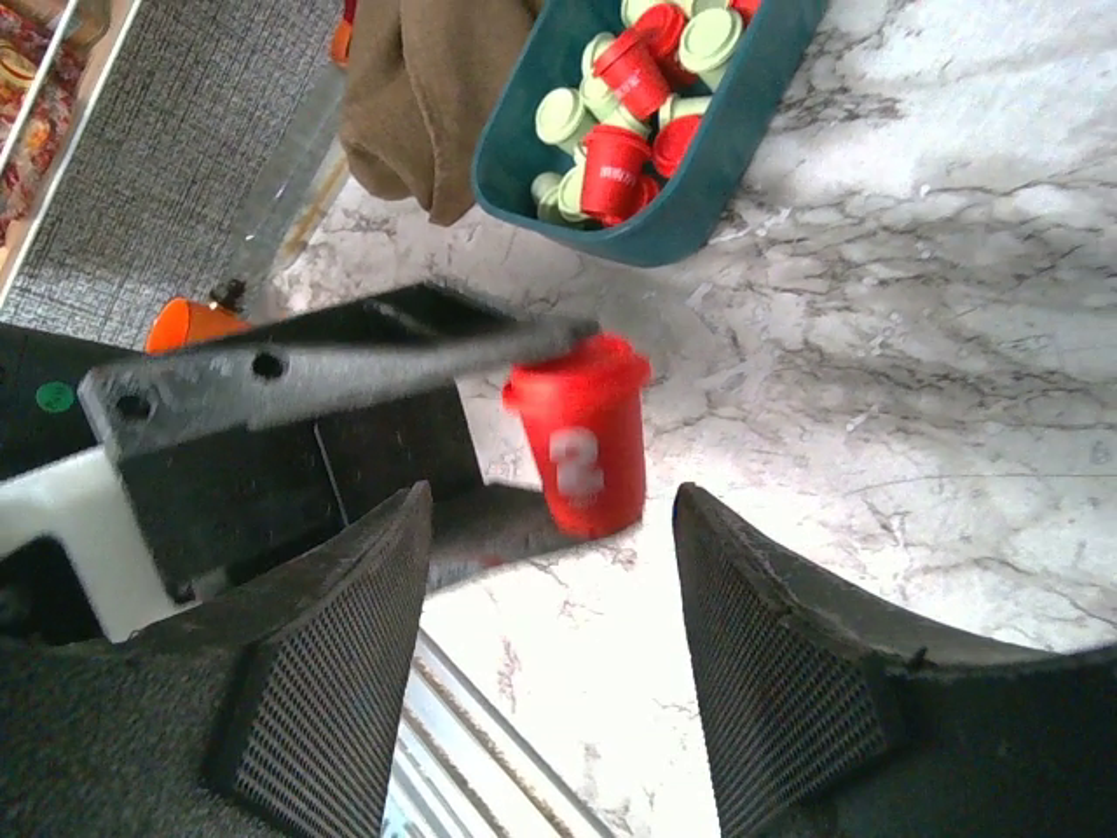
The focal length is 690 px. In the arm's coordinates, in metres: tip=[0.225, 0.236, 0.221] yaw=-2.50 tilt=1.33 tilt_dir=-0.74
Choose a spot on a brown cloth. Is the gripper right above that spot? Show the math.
Brown cloth: at (431, 61)
Spot straight below the gripper: (571, 518)
Error right in the picture ~ -0.178 m
Error up in the picture ~ 0.358 m
Picture right, in the arm's axes = (cos(yaw), sin(yaw)) = (cos(-2.50), sin(-2.50)) = (-0.801, -0.598)
Picture up, in the arm's axes = (-sin(yaw), cos(yaw)) = (0.598, -0.801)
Move = error right * picture right + error up * picture up = -0.178 * (-0.801, -0.598) + 0.358 * (0.598, -0.801) = (0.357, -0.180) m
New position = tip + move = (0.225, 0.236) + (0.357, -0.180) = (0.582, 0.056) m
Length of the move = sqrt(0.357**2 + (-0.180)**2) = 0.400 m
Lined up (within 0.02 m)? 0.400 >= 0.02, so no
